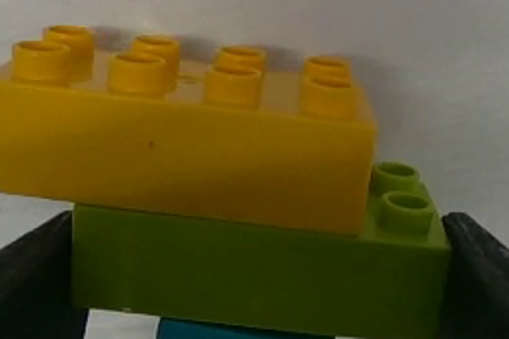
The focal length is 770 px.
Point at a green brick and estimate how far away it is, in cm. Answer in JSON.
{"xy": [373, 285], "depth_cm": 12.7}
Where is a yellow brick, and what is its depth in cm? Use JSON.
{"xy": [182, 149], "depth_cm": 12.1}
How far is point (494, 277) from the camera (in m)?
0.107
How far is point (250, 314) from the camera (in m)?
0.129
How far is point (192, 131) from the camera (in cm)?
12.0
